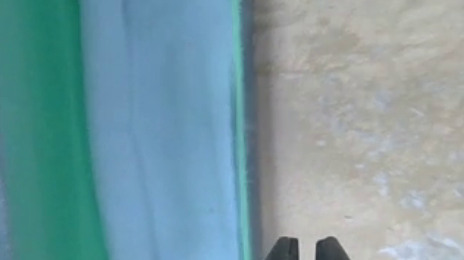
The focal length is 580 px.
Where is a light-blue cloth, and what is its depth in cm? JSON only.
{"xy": [157, 18], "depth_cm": 21.8}
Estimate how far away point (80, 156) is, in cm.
21.6
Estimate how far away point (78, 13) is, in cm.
21.0
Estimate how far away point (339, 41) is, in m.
0.219
